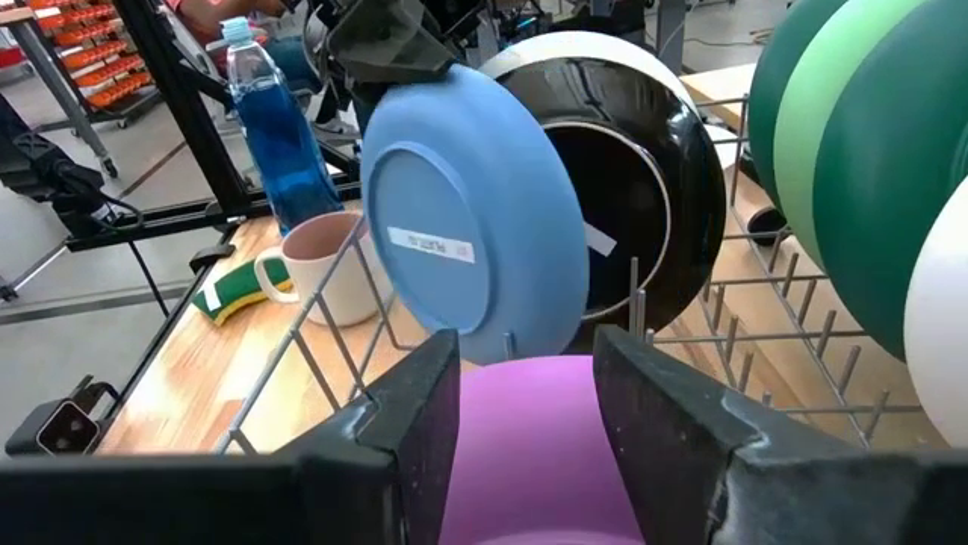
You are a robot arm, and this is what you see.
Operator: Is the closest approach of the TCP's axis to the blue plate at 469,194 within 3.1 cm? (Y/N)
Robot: Y.
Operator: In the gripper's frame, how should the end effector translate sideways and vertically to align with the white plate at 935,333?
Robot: Shift 18.2 cm right and 4.3 cm down.
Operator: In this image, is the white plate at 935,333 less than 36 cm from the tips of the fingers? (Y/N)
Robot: Y.
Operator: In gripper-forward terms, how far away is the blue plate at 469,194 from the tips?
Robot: I'd say 14.8 cm.
